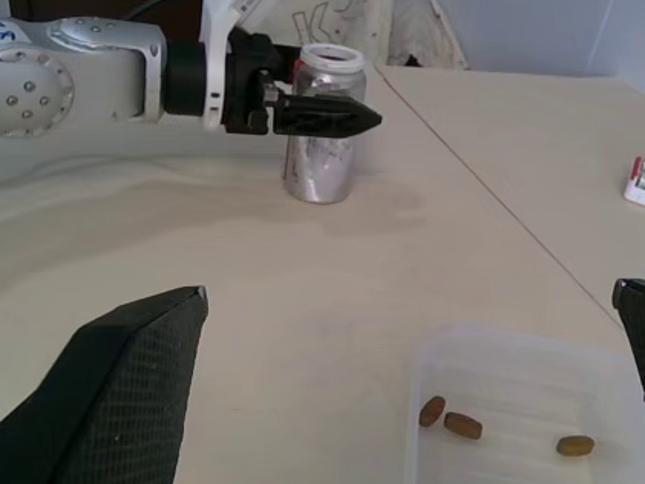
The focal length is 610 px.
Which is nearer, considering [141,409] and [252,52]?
[141,409]

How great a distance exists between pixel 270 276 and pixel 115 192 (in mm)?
137

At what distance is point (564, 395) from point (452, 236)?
15.8cm

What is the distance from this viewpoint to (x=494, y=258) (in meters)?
0.434

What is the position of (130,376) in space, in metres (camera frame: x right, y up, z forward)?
(-0.023, -0.016, 0.074)

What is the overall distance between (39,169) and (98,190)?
0.050 m

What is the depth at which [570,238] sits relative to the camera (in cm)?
47.3

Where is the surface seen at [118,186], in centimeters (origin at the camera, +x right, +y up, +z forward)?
(-14.3, 4.0, 44.2)

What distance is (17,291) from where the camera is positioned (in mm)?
343

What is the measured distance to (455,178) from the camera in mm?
532

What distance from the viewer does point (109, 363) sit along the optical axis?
7.2cm

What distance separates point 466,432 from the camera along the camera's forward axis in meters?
0.291

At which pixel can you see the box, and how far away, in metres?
(536, 457), 0.288 metres

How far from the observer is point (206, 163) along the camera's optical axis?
1.596 feet

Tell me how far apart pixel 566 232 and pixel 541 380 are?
187 millimetres

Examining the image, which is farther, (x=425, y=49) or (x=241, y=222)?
(x=425, y=49)

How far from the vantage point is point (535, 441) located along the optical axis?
29.5 cm
